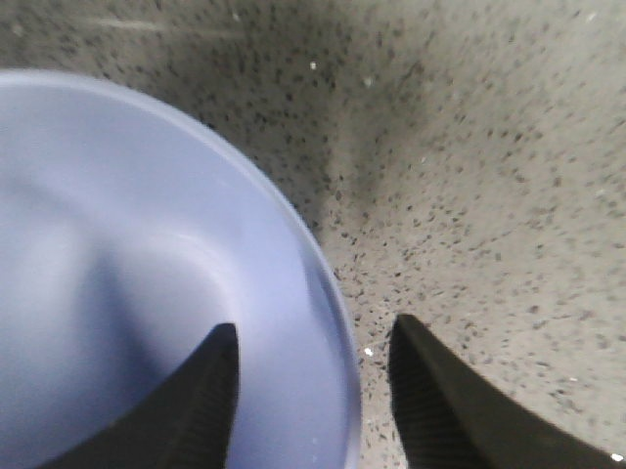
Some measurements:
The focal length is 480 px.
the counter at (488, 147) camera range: 17 cm.
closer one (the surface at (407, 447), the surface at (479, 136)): The surface at (407, 447).
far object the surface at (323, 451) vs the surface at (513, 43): The surface at (513, 43).
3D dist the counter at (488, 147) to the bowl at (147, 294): 13 cm.
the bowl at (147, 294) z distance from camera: 17 cm.
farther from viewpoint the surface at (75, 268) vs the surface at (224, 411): The surface at (75, 268).
